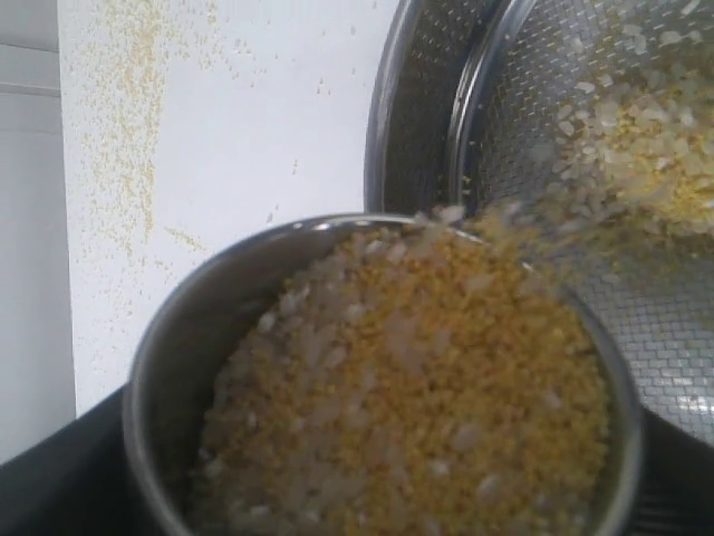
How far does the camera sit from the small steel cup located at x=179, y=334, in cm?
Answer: about 9.3 centimeters
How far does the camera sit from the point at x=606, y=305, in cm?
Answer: about 15.9 centimeters
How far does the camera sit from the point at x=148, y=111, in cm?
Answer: about 36.7 centimeters
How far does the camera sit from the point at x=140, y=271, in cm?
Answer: about 40.1 centimeters
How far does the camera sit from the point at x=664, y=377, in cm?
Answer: about 14.9 centimeters
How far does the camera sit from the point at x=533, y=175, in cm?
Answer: about 17.0 centimeters
